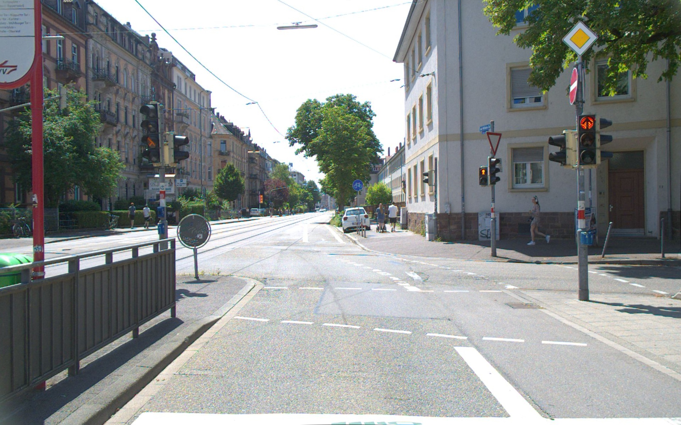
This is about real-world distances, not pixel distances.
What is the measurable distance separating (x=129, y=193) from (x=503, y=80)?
4730cm

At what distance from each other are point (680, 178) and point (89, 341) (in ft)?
67.0

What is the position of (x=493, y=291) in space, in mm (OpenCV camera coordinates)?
(2806, 1498, 10937)

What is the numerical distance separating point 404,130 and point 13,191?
26423mm

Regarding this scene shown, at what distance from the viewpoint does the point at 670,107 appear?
1995cm

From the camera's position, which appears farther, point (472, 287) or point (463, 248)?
point (463, 248)

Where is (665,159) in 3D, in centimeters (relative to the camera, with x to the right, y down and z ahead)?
(1123, -166, 2012)

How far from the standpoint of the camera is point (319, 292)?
1060cm

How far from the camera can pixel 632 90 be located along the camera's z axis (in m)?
20.6

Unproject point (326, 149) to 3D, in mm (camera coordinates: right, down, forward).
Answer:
(-1818, -5174, 52347)

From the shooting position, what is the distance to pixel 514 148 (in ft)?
73.8

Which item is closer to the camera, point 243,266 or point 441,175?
point 243,266

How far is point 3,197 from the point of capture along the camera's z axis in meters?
37.5

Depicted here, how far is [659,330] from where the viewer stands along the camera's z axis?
23.9ft

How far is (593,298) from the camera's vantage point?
9.99m

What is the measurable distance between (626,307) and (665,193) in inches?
523

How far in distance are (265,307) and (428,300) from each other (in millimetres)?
2779

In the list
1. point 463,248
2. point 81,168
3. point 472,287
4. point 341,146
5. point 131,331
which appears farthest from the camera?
point 341,146

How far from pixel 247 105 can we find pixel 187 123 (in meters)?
58.3

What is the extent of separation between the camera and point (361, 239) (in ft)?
90.6

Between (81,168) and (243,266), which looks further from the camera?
(81,168)

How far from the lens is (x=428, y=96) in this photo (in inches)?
1021

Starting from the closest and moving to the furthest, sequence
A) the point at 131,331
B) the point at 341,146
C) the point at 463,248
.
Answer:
the point at 131,331
the point at 463,248
the point at 341,146
